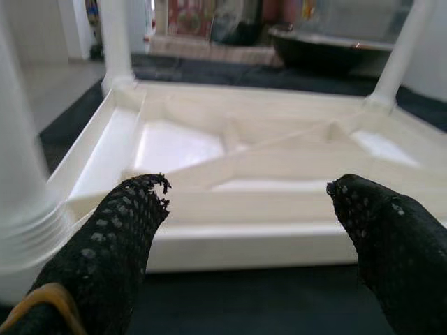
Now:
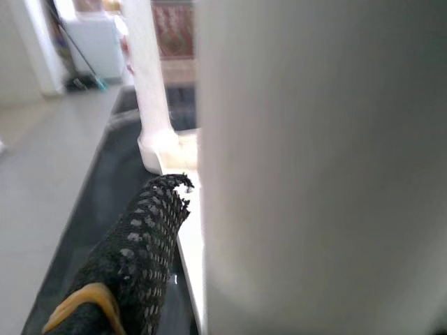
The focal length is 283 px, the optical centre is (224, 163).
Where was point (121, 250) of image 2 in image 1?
on the gripper
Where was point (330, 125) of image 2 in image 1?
out of view
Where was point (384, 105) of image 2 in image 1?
out of view
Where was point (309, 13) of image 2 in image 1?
out of view
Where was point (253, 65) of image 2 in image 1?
out of view
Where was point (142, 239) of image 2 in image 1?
on the gripper
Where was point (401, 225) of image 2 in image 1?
out of view
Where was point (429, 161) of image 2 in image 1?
out of view
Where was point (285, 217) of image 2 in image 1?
out of view
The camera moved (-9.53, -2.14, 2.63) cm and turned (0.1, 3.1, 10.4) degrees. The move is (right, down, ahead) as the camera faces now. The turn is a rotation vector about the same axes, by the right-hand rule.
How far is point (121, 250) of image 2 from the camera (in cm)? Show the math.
In image 1: it moves with the camera, so can't triangulate
Depth ≈ 6.2 cm
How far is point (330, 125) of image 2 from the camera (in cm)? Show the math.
In image 1: out of view, so can't triangulate
Depth ≈ 3.7 cm
